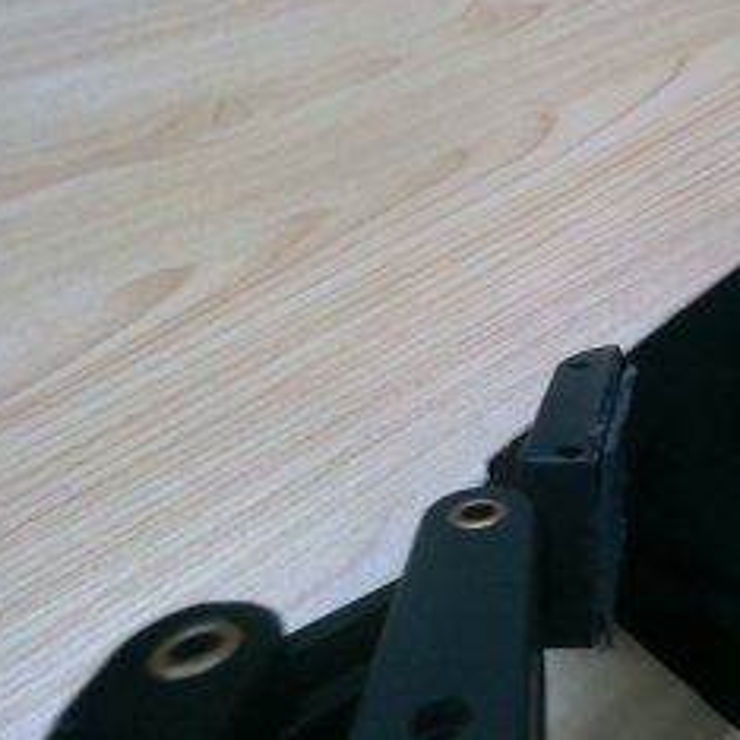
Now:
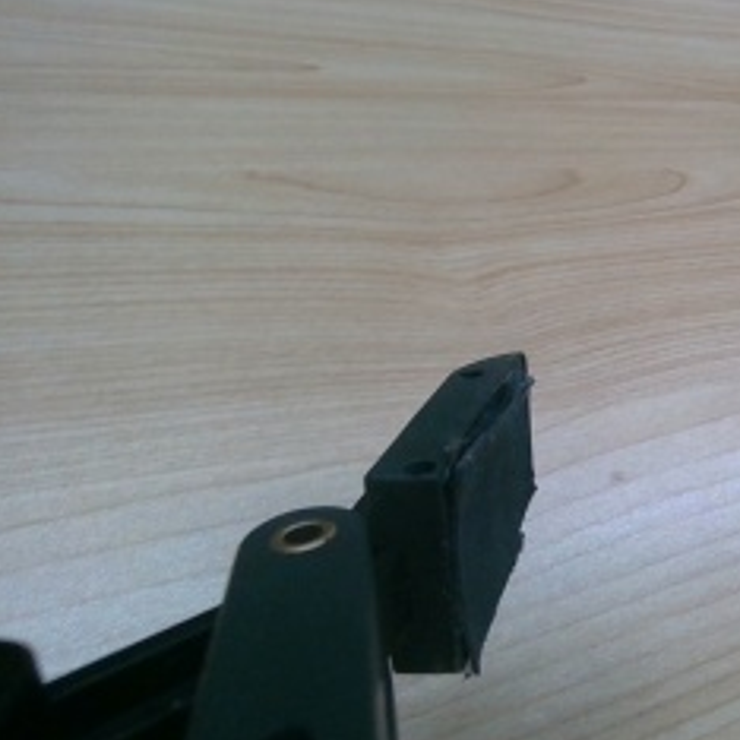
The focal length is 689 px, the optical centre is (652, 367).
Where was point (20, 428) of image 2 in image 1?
out of view
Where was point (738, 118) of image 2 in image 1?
[111, 196]
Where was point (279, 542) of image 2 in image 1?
on the gripper
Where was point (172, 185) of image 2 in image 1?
out of view
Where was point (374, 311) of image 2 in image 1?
out of view
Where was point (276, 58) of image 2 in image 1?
out of view
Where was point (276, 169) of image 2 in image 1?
out of view
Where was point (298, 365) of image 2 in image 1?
out of view
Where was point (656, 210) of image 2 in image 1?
out of view
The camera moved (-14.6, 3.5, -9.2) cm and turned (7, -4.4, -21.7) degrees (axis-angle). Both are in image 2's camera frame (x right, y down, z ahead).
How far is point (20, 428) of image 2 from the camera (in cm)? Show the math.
Same point in image 1: out of view, so can't triangulate
Depth ≈ 13.2 cm
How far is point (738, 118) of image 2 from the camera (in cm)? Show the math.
Same point in image 1: (111, 196)
Lens distortion: small
Without the rotation = (111, 196) rotated by (-7, 4.4, 21.7) degrees = (284, 126)
Disparity in x = 284 - 738 = -454 px
Pixels from centre = 284 - 652 = -368 px
Depth = (focal length × move right - pixels from centre × move ahead) / disparity = (689 × (-14.6) - (-368) × (-9.2)) / (-454) = (-10059.4 - 3385.6) / (-454) = -13445 / (-454) = 29.6 cm
